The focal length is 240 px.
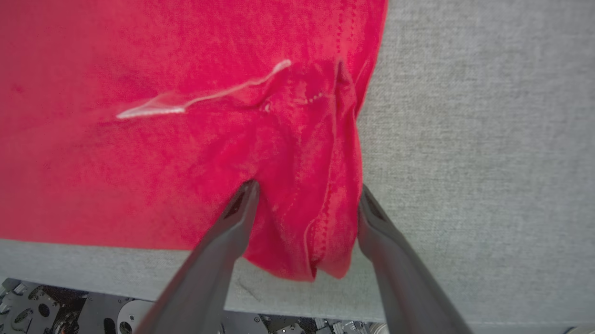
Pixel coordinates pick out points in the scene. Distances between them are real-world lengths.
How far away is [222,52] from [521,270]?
0.535 feet

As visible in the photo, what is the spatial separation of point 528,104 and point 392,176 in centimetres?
6.0

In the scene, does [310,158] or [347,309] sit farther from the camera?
[347,309]

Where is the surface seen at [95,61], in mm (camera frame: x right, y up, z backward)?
(-90, 47, -99)

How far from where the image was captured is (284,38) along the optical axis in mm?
91

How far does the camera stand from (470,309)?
0.112 m

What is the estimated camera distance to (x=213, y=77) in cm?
9.6

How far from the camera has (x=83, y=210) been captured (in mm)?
116

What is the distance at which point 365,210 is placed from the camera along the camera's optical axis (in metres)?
0.087

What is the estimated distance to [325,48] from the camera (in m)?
0.090

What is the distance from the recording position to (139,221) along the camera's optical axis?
116mm

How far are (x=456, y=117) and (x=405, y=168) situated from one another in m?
0.028

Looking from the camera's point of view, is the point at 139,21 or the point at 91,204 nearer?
the point at 139,21

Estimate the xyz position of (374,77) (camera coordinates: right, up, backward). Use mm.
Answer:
(30, 35, -93)

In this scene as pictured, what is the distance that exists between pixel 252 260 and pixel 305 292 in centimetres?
3.1

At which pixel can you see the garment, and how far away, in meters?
(132,161), 0.108 meters

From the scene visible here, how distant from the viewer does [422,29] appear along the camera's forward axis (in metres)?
0.089
